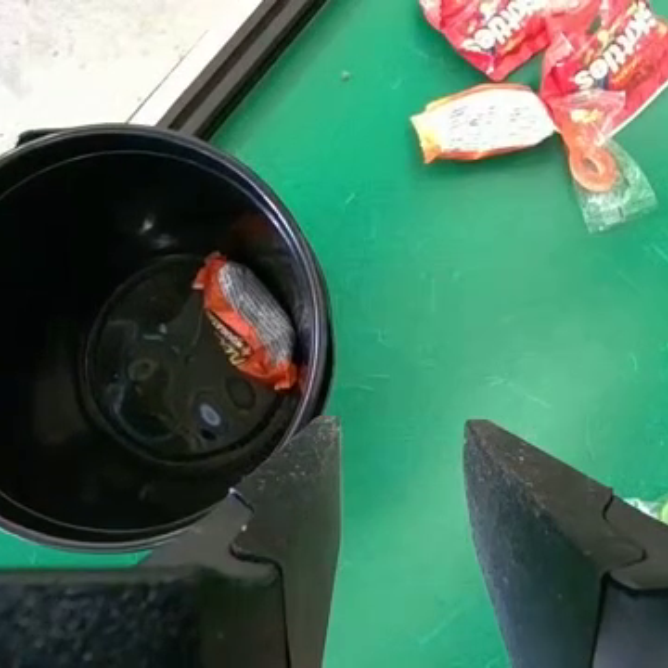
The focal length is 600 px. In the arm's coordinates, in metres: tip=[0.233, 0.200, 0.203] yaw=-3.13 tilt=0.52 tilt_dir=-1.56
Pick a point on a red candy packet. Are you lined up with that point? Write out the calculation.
Red candy packet: at (487, 36)
Where the gripper would land: (373, 445)
Offset right in the picture ≈ 0.066 m
Offset up in the picture ≈ 0.222 m
Picture right, in the arm's axes = (cos(yaw), sin(yaw)) = (cos(-3.13), sin(-3.13)) = (-1.000, -0.012)
Picture up, in the arm's axes = (-sin(yaw), cos(yaw)) = (0.012, -1.000)
Move = offset right × picture right + offset up × picture up = 0.066 × (-1.000, -0.012) + 0.222 × (0.012, -1.000) = (-0.063, -0.223) m
New position = tip + move = (0.233, 0.200) + (-0.063, -0.223) = (0.170, -0.023) m
Length of the move = √((-0.063)² + (-0.223)²) = 0.232 m
Lined up (within 0.02 m)? 0.232 ≥ 0.02, so no
